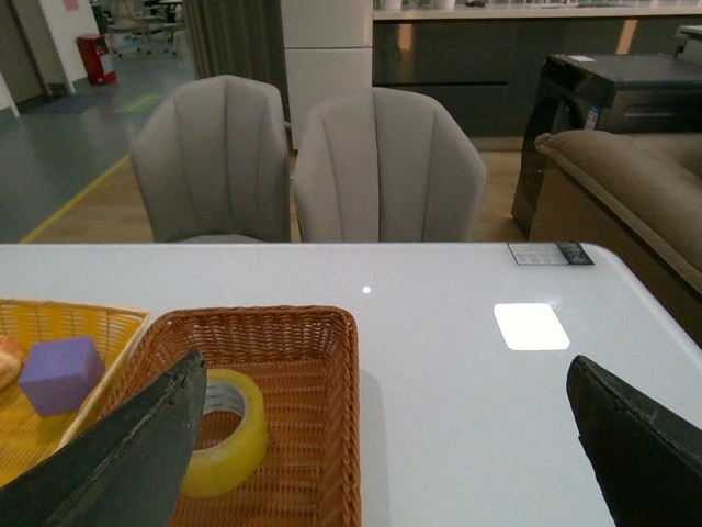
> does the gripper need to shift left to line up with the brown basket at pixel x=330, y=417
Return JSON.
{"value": true}
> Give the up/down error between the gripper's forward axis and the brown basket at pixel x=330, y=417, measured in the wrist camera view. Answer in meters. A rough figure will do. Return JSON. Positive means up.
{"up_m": -0.30}
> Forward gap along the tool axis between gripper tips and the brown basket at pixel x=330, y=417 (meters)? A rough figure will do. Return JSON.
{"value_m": 0.25}
